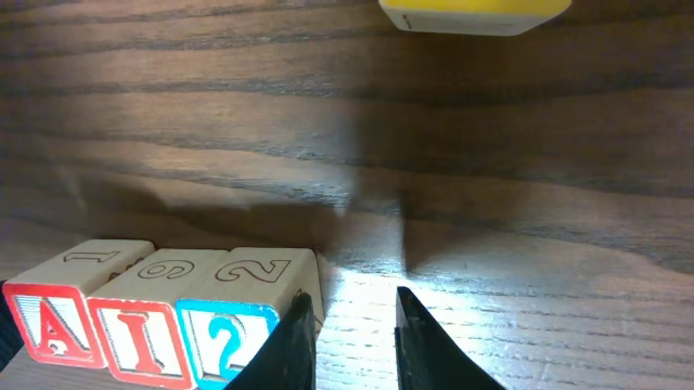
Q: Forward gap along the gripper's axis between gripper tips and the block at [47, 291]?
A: Approx. 0.008 metres.
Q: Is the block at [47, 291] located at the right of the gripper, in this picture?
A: No.
